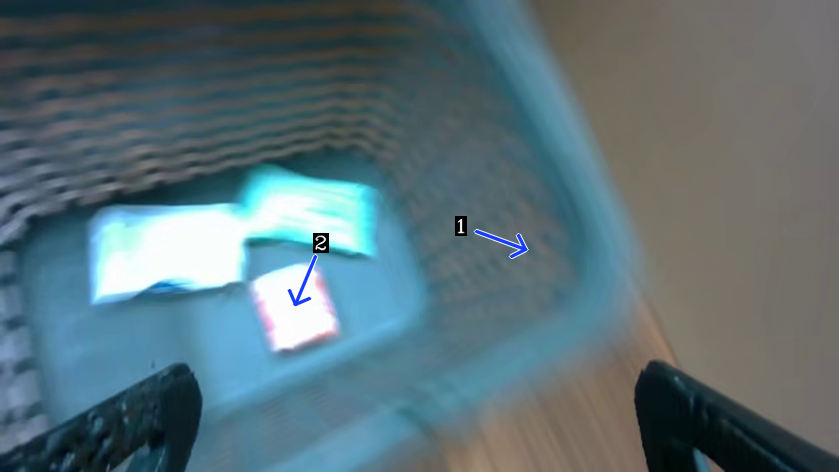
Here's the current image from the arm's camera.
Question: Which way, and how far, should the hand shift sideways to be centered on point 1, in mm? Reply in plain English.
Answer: The lateral shift required before the jaws line up with point 1 is 85 mm right.

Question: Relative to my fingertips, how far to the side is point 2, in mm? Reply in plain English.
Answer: The TCP must translate sideways to align with point 2, by 122 mm left.

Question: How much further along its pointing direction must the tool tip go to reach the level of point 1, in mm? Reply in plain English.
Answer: The fingertips would come level with point 1 after a forward move of 234 mm.

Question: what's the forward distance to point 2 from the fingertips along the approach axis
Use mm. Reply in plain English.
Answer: The forward offset of point 2 from the gripper's fingertips along the approach axis is 276 mm.

